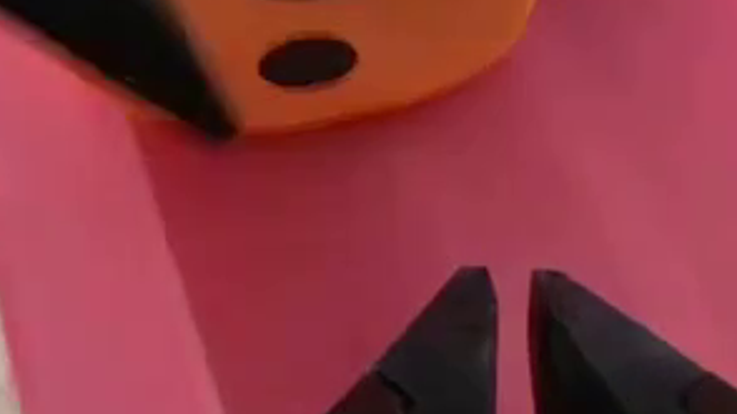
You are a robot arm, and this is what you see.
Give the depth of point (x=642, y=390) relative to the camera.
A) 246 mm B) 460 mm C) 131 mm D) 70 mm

D

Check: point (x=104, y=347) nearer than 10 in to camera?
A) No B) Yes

B

